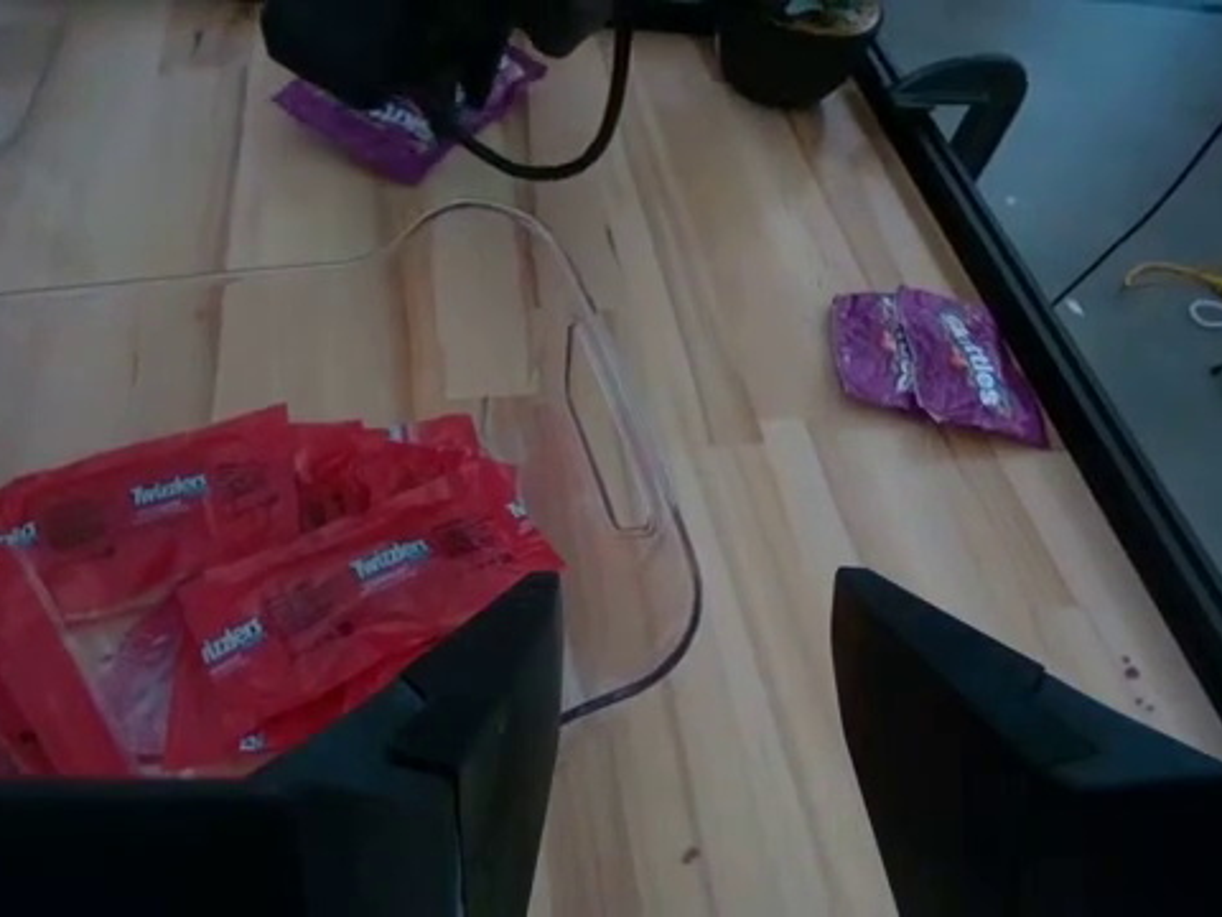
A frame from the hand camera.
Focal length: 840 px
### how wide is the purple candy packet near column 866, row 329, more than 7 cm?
No

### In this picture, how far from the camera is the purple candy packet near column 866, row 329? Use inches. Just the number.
16.1

